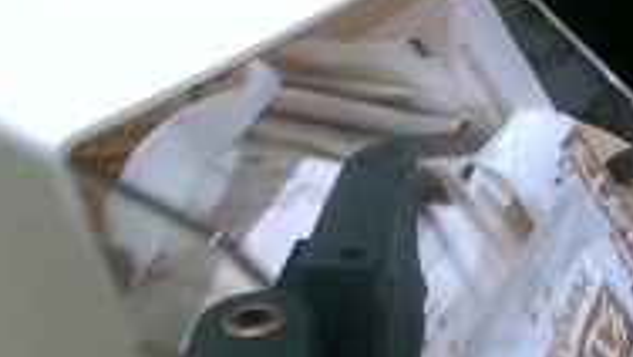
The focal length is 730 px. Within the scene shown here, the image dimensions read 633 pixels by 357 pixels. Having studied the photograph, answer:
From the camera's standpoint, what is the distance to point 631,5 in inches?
33.29

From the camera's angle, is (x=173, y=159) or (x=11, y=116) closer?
(x=11, y=116)

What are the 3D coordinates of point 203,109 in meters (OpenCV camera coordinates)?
(-0.021, -0.014, 0.150)

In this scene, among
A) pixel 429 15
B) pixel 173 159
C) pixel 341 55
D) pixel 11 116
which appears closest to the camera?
pixel 11 116

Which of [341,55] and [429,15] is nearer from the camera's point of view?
[341,55]

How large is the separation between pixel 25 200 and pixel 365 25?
0.298 ft

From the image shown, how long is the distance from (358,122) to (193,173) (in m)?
0.049

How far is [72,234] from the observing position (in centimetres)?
12.8

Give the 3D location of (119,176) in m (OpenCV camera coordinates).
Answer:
(-0.034, 0.000, 0.141)

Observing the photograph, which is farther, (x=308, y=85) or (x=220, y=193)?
(x=308, y=85)

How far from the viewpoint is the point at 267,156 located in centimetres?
17.4

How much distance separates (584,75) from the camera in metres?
0.205

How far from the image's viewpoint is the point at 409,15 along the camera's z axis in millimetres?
203

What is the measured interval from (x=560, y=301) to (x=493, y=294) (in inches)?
0.80

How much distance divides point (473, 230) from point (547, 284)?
22 mm

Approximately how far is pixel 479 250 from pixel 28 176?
9.5 cm

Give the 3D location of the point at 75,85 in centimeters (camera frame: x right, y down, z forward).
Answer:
(-4.0, -1.6, 13.3)

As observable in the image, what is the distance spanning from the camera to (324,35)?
172mm

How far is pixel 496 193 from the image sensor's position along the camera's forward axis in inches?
6.91

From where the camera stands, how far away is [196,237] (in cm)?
15.5

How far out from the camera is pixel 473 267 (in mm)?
166

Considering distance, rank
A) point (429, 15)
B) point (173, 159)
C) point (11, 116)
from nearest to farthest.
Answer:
point (11, 116)
point (173, 159)
point (429, 15)

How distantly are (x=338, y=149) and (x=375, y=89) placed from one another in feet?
0.063
